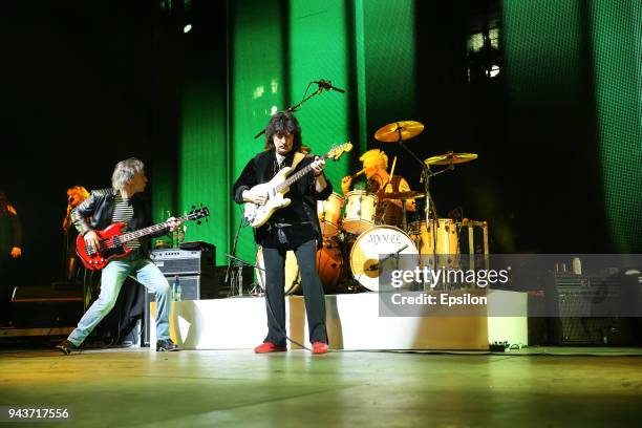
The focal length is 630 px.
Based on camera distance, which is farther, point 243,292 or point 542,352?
point 243,292

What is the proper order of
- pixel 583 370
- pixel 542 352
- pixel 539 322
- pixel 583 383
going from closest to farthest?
pixel 583 383 → pixel 583 370 → pixel 542 352 → pixel 539 322

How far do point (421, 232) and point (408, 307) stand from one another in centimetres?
152

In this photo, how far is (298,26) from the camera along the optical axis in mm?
8273

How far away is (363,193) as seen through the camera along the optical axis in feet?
20.1

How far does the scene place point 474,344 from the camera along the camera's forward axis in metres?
4.45

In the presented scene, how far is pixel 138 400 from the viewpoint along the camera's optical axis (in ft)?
6.83

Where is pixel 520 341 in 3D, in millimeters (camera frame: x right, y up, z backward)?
(1595, -1017, -5066)

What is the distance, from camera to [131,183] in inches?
206

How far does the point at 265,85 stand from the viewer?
27.6 ft

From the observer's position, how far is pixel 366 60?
774 centimetres

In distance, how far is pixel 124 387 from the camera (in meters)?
2.48

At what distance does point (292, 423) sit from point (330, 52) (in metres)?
6.89

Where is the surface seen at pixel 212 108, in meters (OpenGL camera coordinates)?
(-1.52, 1.47, -8.87)

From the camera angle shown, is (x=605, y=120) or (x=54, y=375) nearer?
(x=54, y=375)

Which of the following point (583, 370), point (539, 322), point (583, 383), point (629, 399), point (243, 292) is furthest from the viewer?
point (243, 292)

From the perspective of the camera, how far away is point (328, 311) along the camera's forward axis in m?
4.89

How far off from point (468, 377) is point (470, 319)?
1938 mm

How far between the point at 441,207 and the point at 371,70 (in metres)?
1.88

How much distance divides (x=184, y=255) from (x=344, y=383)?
3.72 m

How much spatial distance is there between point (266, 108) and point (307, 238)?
434 centimetres

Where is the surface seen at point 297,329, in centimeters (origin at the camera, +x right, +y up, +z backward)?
(-19, -91, -498)

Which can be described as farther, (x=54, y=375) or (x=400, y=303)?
(x=400, y=303)
